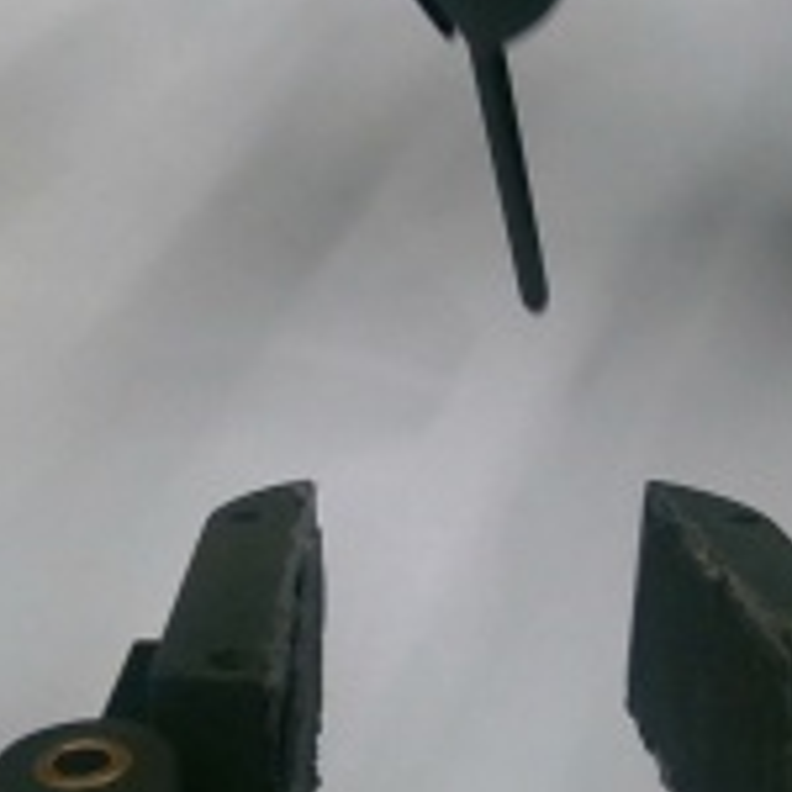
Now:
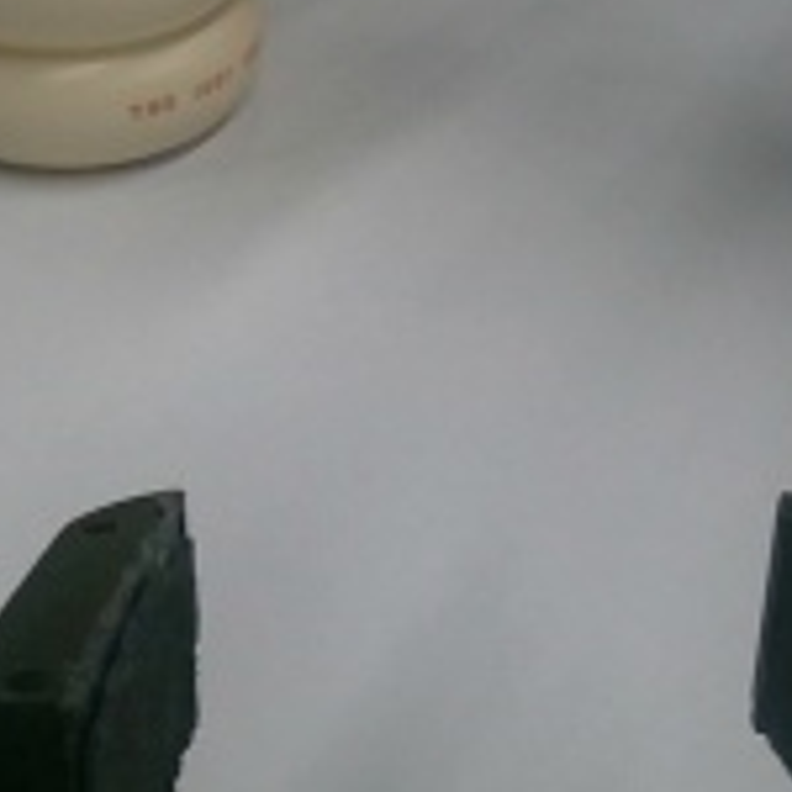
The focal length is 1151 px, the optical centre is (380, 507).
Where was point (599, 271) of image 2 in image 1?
[296, 313]
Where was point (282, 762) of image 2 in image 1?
out of view
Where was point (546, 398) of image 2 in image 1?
[243, 470]
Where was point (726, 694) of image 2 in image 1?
[452, 784]
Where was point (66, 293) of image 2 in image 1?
out of view
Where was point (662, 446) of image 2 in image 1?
[372, 507]
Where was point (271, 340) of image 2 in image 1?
out of view
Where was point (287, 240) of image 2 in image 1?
out of view
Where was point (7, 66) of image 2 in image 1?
out of view
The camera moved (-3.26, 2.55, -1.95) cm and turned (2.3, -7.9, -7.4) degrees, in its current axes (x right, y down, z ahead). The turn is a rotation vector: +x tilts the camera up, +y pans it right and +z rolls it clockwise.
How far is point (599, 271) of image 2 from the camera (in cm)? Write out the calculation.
Same point in image 1: (296, 313)
Lens distortion: small
With the camera's turn undone = (296, 313) rotated by (-2.3, 7.9, 7.4) degrees = (477, 361)
Shift in x = 477 - 599 = -122 px
Pixels from centre = 477 - 380 = 97 px
Depth = (focal length * move right - pixels from centre * move ahead) / shift = (1151 * (-3.26) - 97 * (-1.95)) / (-122) = (-3752.26 - (-189.15)) / (-122) = -3563.11 / (-122) = 29.2 cm
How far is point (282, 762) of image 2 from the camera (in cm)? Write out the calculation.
Same point in image 1: out of view, so can't triangulate
Depth ~ 20.2 cm
